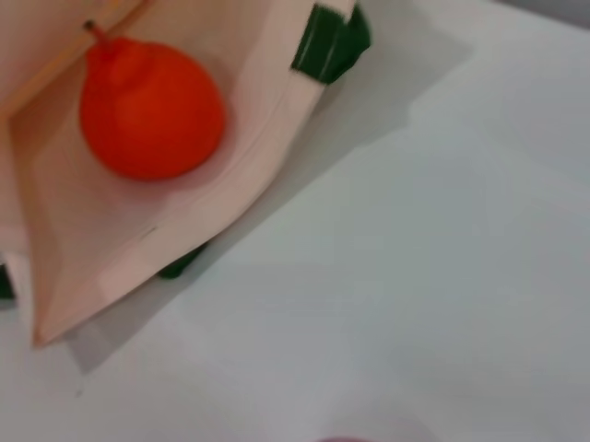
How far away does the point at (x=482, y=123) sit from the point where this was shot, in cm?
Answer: 32.0 centimeters.
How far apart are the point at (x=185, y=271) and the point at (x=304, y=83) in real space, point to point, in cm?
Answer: 12.8 centimeters.
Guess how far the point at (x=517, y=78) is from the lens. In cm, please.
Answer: 33.0 centimeters.
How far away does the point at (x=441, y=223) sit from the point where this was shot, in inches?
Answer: 11.6 inches.
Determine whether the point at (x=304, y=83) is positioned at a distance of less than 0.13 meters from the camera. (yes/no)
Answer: No.
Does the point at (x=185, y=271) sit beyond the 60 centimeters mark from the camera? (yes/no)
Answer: No.
